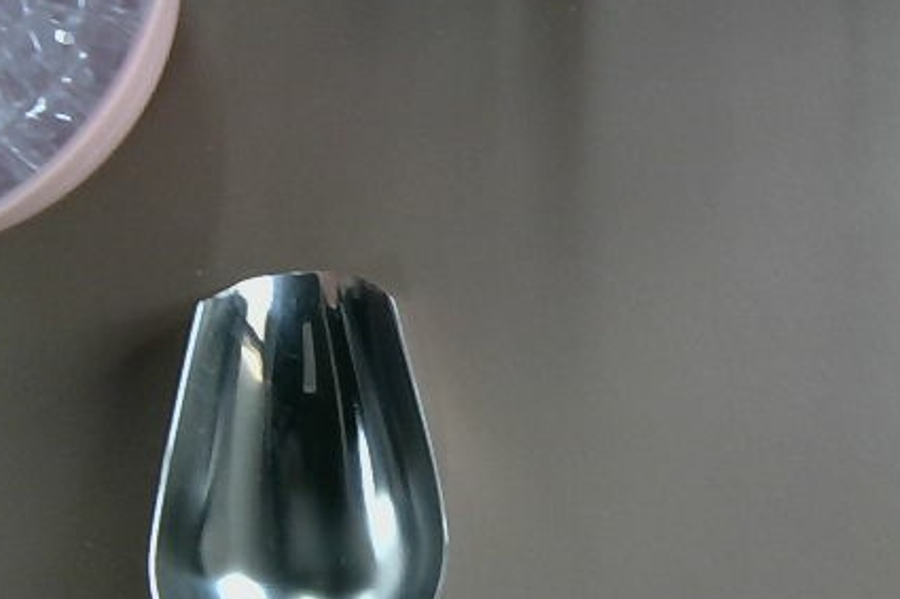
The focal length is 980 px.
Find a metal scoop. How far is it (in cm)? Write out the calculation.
Location: (297, 549)
Edge pixels: (155, 519), (441, 571)
Size in the image = sqrt((441 - 155)^2 + (571 - 519)^2) = 291 px
Real size: about 9.6 cm
Distance = focal length * real size / size in the image = 980 * 9.6 / 291 = 32.3 cm
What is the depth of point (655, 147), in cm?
37.0
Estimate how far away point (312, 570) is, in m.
0.334
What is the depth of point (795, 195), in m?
0.371
